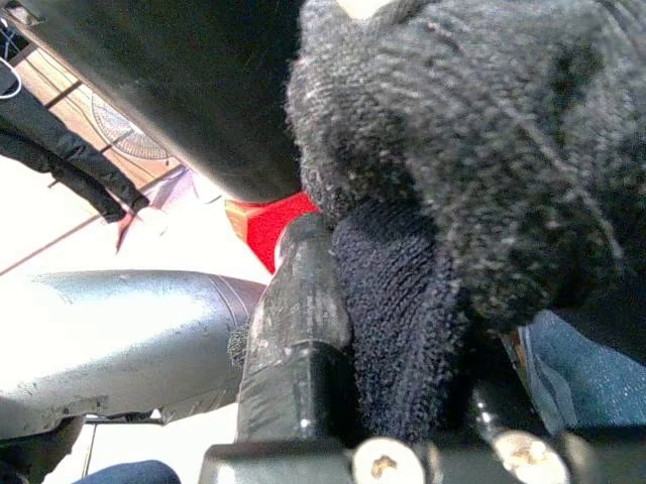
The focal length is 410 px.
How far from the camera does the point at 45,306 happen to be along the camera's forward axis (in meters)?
0.21

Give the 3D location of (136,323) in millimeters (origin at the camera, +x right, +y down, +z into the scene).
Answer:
(-104, 48, 229)

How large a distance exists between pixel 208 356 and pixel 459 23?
24.1cm

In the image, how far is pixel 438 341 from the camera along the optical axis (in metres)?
0.05

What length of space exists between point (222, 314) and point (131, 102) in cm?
22.9

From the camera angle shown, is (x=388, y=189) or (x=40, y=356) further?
(x=40, y=356)

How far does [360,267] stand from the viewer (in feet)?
0.20

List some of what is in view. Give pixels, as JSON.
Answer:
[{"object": "dark knit garment", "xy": [474, 172]}]

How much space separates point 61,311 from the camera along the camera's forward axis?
0.21 metres

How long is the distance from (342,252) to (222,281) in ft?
0.81

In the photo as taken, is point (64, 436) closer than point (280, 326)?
No

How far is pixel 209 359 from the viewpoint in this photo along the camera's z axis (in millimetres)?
254

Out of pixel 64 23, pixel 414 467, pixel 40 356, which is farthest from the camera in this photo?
pixel 64 23

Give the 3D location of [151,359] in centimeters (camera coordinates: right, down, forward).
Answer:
(-9.5, 6.8, 22.9)

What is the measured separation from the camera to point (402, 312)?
0.06m

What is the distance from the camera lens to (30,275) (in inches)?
8.56

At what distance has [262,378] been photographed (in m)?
0.05
